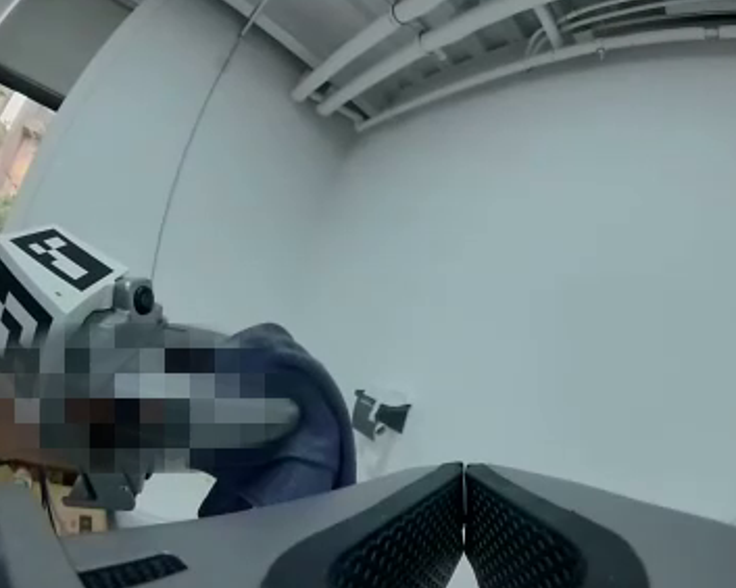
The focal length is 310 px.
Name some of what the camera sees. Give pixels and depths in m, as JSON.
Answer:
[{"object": "cloth", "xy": [290, 424], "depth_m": 0.176}]

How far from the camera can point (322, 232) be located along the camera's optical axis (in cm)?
190.8

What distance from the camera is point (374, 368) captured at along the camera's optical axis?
3.895 feet

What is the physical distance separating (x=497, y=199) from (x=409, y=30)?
1.028 metres

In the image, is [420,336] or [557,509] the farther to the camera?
[420,336]

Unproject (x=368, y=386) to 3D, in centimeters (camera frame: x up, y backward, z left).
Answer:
(-34.7, -118.0, 0.9)

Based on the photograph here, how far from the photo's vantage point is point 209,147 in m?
1.604

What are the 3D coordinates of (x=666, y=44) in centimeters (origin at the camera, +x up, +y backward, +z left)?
(97.0, -64.3, -99.0)

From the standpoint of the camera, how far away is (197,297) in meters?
1.622

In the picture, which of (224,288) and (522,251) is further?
(224,288)

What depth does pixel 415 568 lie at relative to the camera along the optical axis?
0.243ft

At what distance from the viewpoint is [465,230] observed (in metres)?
1.064

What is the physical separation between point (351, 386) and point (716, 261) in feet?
4.134

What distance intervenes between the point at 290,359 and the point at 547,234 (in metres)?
0.869

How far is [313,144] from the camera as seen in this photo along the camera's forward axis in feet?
6.404

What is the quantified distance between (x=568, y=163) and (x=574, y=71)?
0.509 meters

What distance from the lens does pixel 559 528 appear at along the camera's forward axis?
0.173 ft
